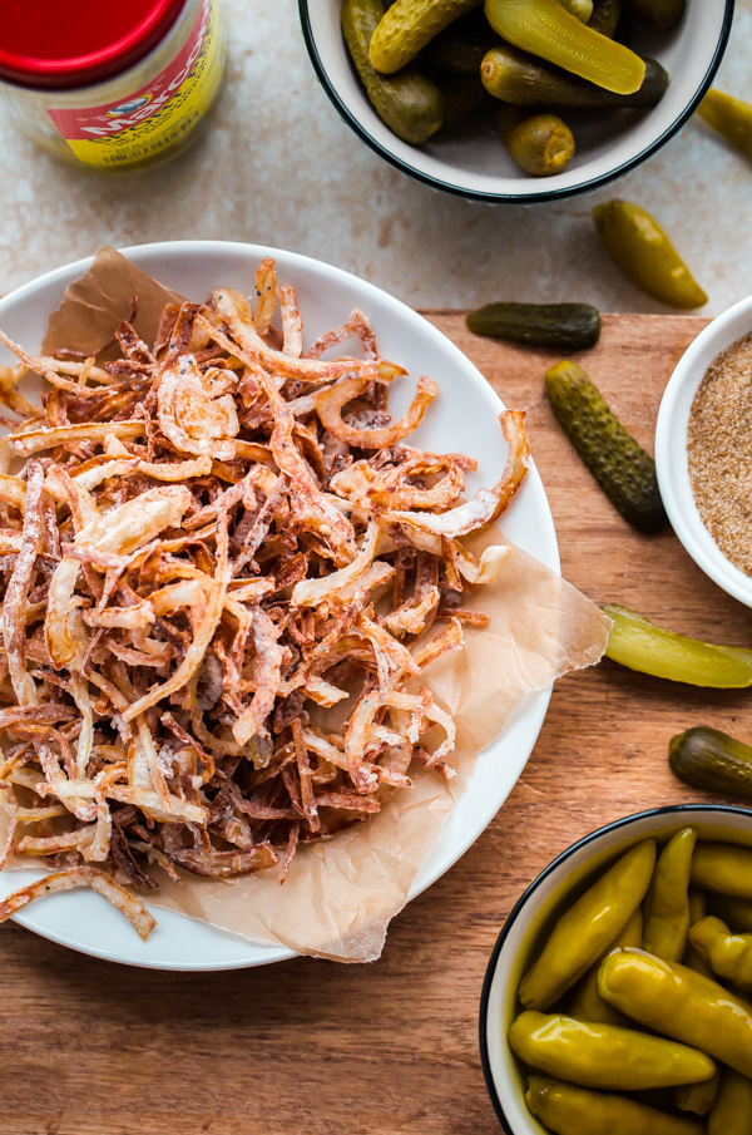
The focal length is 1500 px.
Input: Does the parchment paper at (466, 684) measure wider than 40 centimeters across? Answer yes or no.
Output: No
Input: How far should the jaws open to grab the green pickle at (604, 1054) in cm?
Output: It measures about 1.8 centimeters.
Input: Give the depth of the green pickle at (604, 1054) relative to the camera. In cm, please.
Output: The green pickle at (604, 1054) sits about 45.2 centimeters away.
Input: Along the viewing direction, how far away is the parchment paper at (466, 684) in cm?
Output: Approximately 47.3 centimeters.
